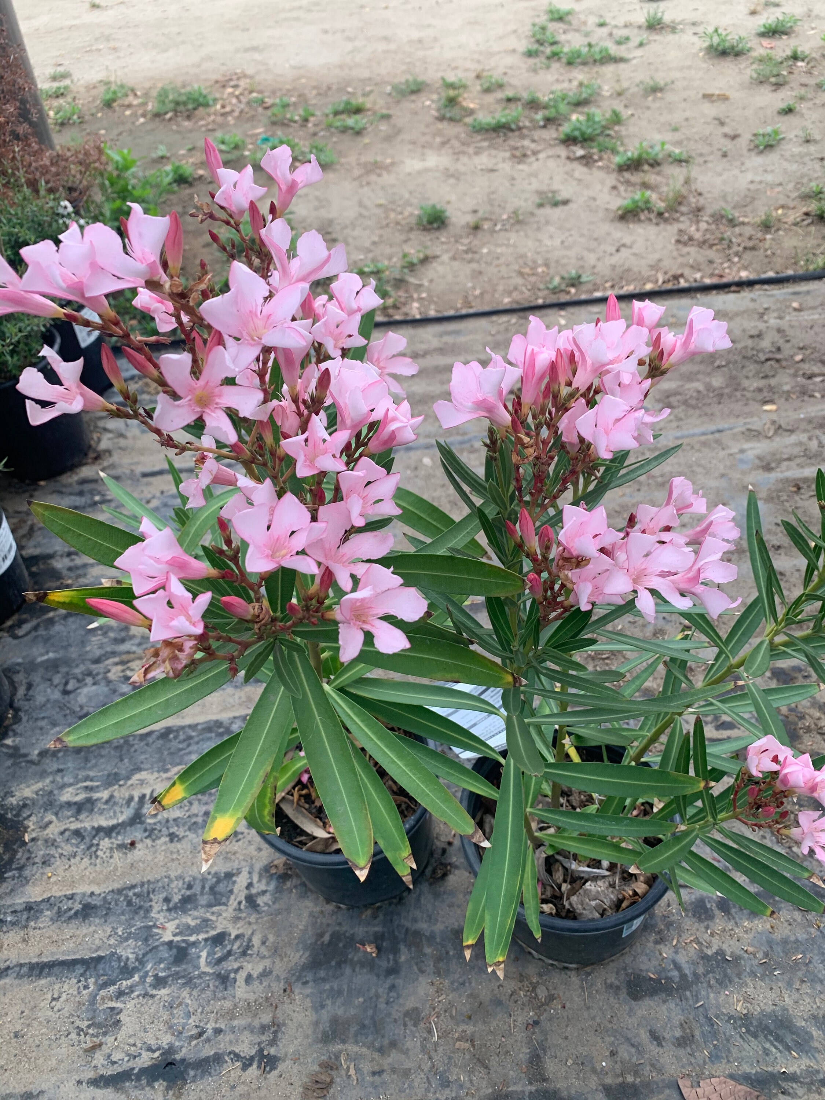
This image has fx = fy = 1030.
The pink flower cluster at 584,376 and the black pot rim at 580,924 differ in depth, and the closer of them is the pink flower cluster.
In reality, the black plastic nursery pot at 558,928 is seventeen centimetres wide.
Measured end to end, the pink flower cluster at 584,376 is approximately seventeen centimetres.
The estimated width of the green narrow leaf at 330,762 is three centimetres.
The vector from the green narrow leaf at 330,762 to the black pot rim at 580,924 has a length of twenty-eight centimetres.
